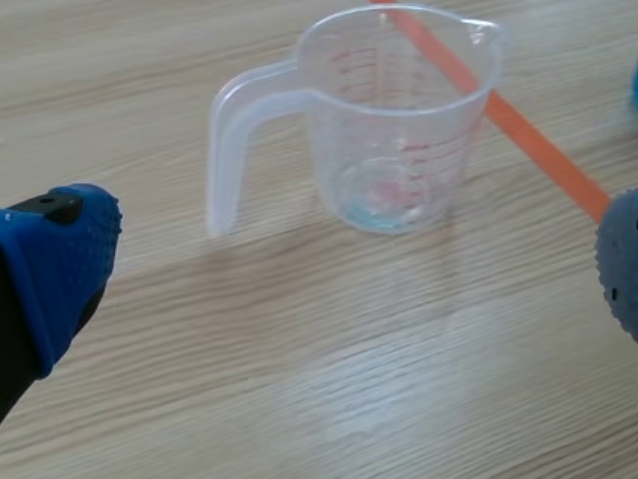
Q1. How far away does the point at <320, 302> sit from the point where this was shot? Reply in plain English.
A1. The point at <320, 302> lies at roughly 28.2 cm from the camera.

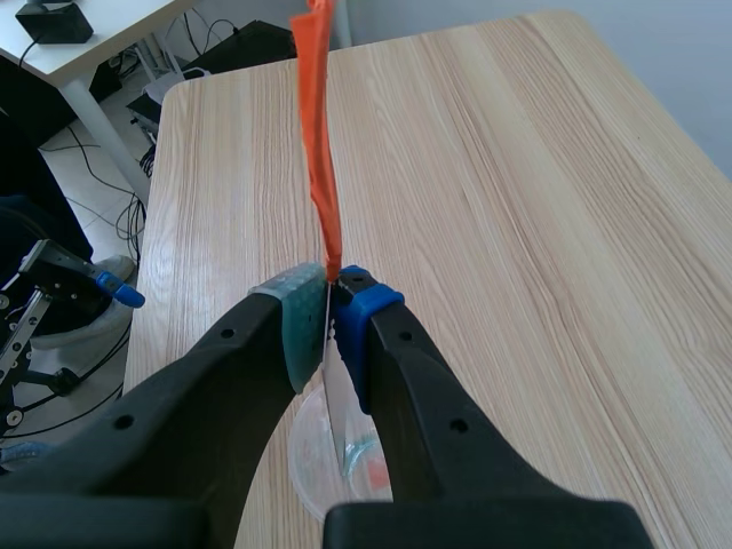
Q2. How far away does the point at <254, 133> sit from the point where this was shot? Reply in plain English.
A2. The point at <254, 133> lies at roughly 55.6 cm from the camera.

